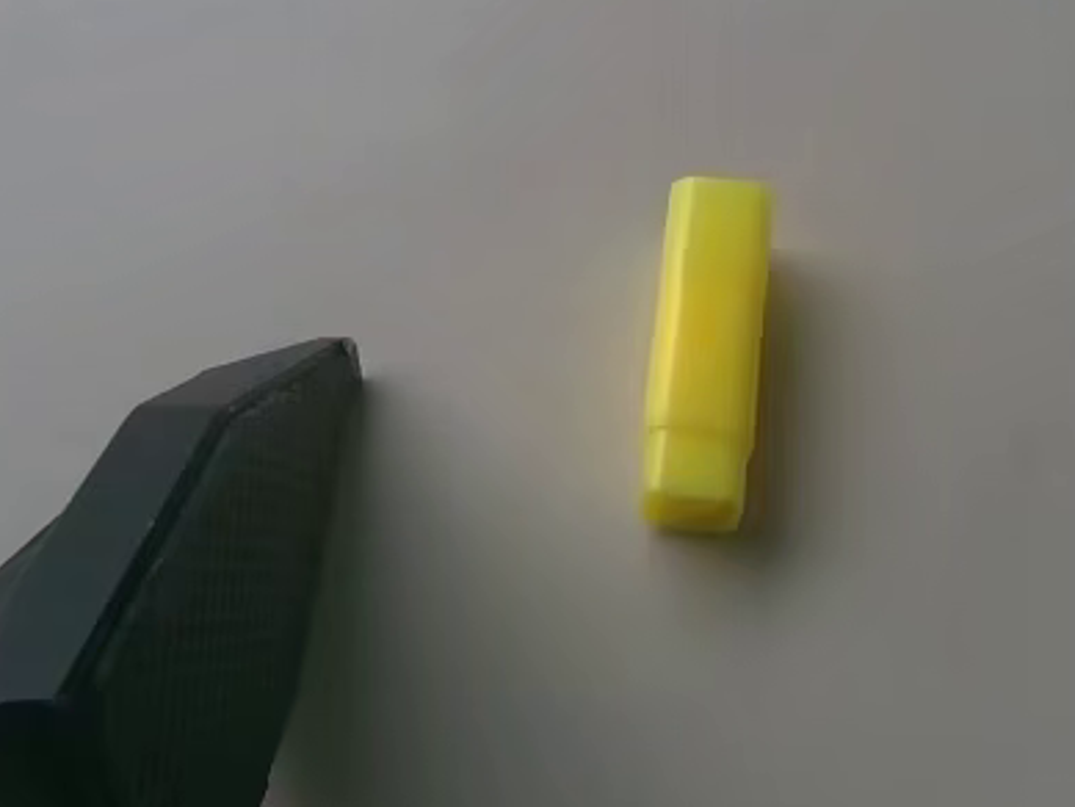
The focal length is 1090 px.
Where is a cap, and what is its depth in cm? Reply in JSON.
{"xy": [708, 349], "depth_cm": 9.4}
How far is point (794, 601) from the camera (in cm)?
9.5
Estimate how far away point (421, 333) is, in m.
0.106
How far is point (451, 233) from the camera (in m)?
0.111
